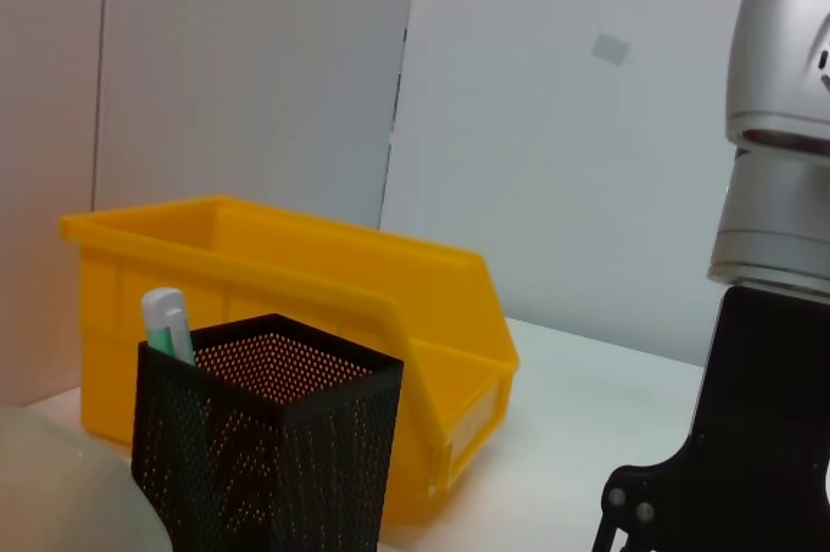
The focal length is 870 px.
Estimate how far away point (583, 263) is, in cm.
84.1
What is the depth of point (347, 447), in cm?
32.4
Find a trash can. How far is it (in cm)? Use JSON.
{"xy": [295, 295], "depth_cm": 40.4}
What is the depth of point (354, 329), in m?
0.399
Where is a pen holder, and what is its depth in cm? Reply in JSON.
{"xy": [266, 503], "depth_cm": 29.7}
